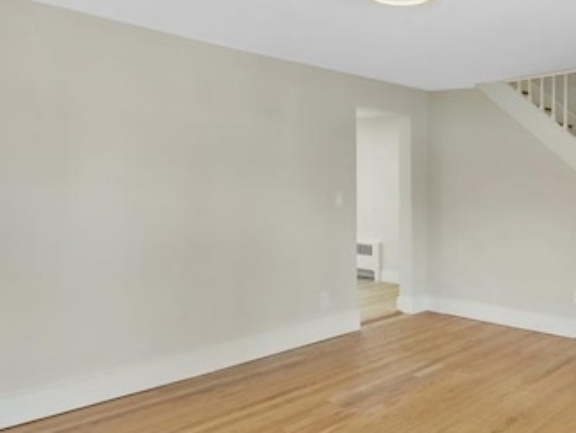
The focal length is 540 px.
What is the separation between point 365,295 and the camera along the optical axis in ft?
22.1

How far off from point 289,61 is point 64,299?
249 cm

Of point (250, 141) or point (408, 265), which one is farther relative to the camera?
point (408, 265)

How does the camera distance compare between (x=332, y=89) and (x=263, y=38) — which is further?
(x=332, y=89)

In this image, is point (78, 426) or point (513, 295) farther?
point (513, 295)

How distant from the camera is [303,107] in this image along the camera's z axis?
15.3 feet

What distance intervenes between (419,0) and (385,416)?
7.68 ft

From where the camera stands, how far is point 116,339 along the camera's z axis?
3691mm

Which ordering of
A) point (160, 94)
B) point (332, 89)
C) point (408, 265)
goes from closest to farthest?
point (160, 94) → point (332, 89) → point (408, 265)

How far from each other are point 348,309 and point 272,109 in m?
2.00

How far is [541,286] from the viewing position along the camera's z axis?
491cm

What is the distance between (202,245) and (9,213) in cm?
126

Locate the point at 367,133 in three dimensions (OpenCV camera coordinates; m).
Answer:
(1.23, -1.25, 7.94)

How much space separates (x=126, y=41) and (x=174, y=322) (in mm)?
1937

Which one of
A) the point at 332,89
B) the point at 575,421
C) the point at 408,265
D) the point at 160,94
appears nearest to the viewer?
the point at 575,421

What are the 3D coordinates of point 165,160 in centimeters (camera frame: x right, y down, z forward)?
(-83, -40, 387)

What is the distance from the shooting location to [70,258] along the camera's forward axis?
3.49m

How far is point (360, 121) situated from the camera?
305 inches

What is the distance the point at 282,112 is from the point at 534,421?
117 inches

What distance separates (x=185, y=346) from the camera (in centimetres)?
401

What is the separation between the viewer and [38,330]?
11.1 ft

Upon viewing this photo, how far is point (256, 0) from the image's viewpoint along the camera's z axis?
3.09 metres

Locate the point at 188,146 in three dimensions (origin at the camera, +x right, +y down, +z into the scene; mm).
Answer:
(-691, -513, 3980)
